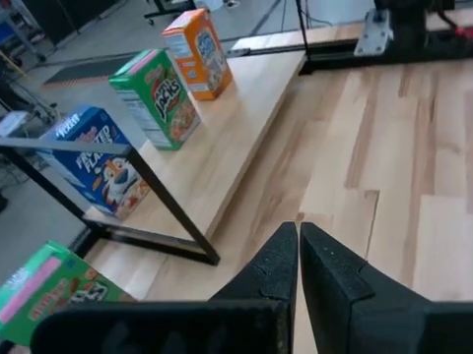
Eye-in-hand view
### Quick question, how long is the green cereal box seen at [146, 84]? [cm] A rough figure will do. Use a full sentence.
The estimated length of the green cereal box seen at [146, 84] is 12 cm.

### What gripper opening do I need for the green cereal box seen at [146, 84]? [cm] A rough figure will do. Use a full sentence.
The green cereal box seen at [146, 84] measures 8 cm across.

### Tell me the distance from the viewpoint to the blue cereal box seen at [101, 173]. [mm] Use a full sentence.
The z-distance from the camera to the blue cereal box seen at [101, 173] is 353 mm.

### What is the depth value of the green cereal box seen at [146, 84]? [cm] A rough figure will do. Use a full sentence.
The green cereal box seen at [146, 84] has a depth from the camera of 40 cm.

